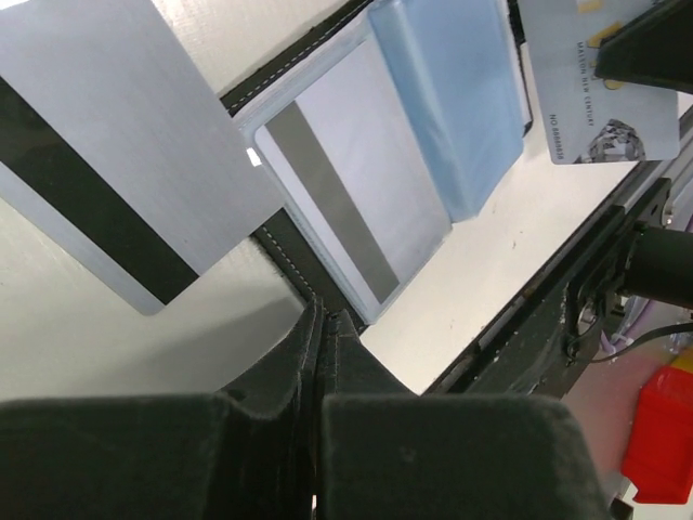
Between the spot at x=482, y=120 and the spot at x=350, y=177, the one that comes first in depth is the spot at x=350, y=177.
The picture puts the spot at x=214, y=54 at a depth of 4.6 inches.
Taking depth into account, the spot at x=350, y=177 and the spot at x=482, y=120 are 2.9 inches apart.
